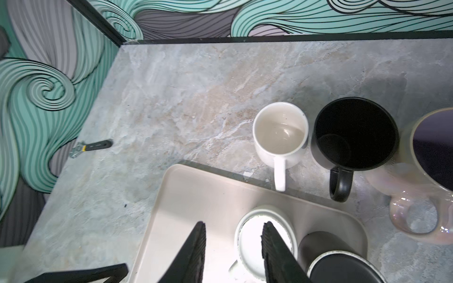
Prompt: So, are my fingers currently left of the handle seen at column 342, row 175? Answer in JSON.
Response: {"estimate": true}

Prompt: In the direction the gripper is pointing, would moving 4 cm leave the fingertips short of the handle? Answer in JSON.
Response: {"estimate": true}

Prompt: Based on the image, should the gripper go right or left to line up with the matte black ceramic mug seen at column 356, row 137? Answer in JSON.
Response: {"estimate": "right"}

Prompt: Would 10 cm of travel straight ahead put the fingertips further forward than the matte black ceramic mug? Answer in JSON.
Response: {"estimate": false}

